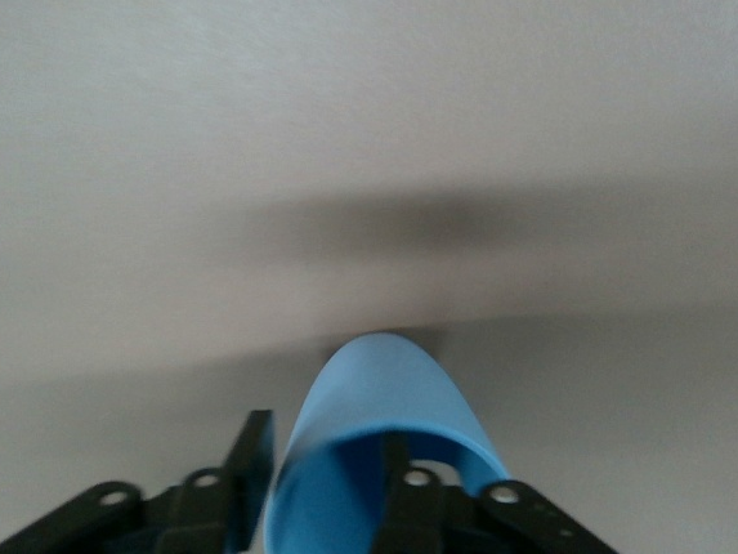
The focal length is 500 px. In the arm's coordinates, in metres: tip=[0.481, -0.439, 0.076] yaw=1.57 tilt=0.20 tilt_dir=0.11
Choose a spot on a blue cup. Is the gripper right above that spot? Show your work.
Blue cup: at (384, 387)
Going straight down, the gripper lands at: (326, 399)
Gap right in the picture ≈ 0.020 m
Gap up in the picture ≈ 0.012 m
Picture right, in the arm's axes = (cos(yaw), sin(yaw)) = (cos(1.57), sin(1.57)) = (0.001, 1.000)
Picture up, in the arm's axes = (-sin(yaw), cos(yaw)) = (-1.000, 0.001)
Move = gap right · picture right + gap up · picture up = 0.020 · (0.001, 1.000) + 0.012 · (-1.000, 0.001) = (-0.012, 0.020) m
New position = tip + move = (0.481, -0.439) + (-0.012, 0.020) = (0.469, -0.419) m
Distance to move = √((-0.012)² + 0.020²) = 0.023 m
Lined up (within 0.02 m)? 0.023 ≥ 0.02, so no
